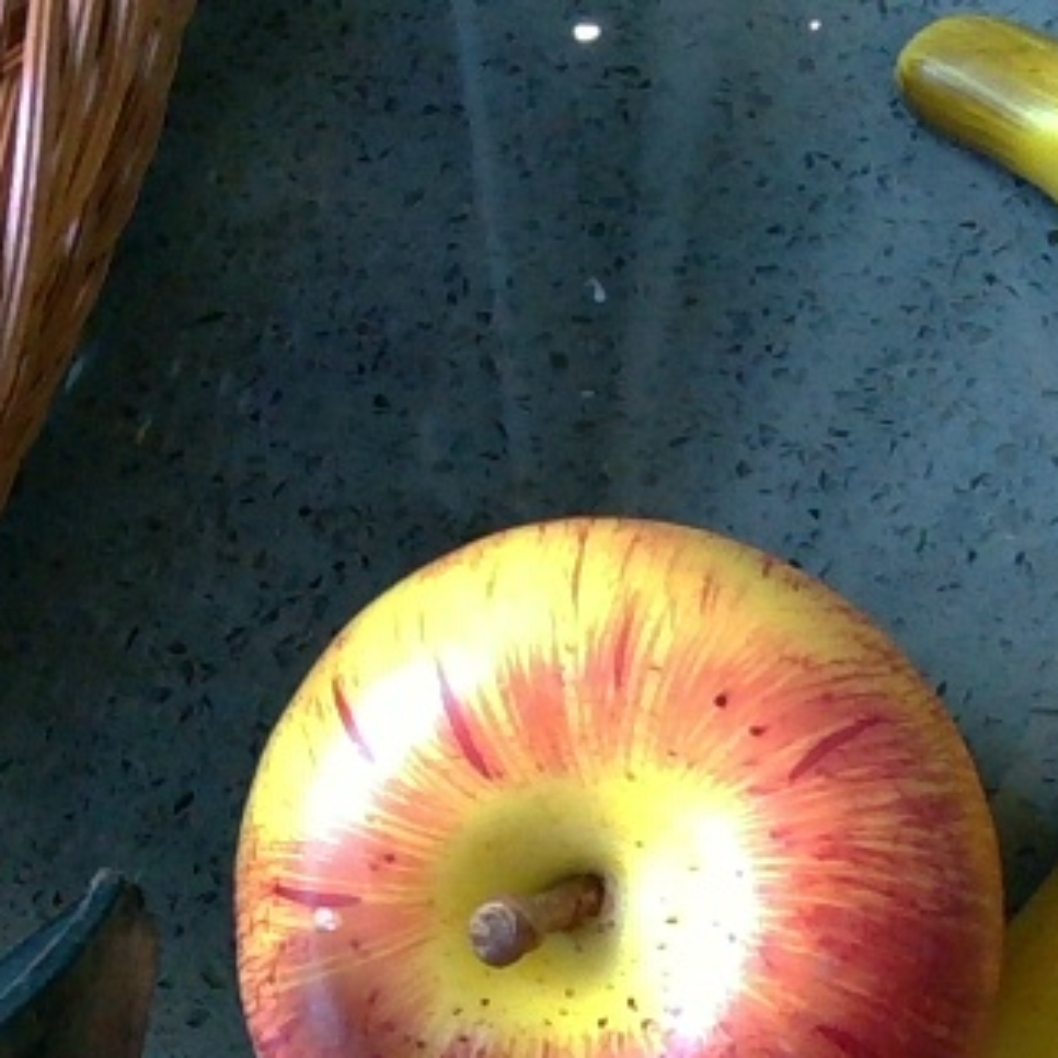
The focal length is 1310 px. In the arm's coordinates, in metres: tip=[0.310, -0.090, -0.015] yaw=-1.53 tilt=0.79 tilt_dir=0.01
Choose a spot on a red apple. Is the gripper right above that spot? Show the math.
Red apple: pixel (616, 878)
Going straight down, the gripper lands at: (658, 927)
Offset right in the image: about -0.003 m
Offset up in the image: about 0.004 m
Image right, in the arm's axes = (cos(yaw), sin(yaw)) = (cos(-1.53), sin(-1.53)) = (0.041, -0.999)
Image up, in the arm's axes = (-sin(yaw), cos(yaw)) = (0.999, 0.041)
Move = offset right * image right + offset up * image up = -0.003 * (0.041, -0.999) + 0.004 * (0.999, 0.041) = (0.004, 0.003) m
New position = tip + move = (0.310, -0.090) + (0.004, 0.003) = (0.314, -0.087) m
Length of the move = sqrt(0.004^2 + 0.003^2) = 0.005 m
Lined up (within 0.02 m)? 0.005 < 0.02, so yes
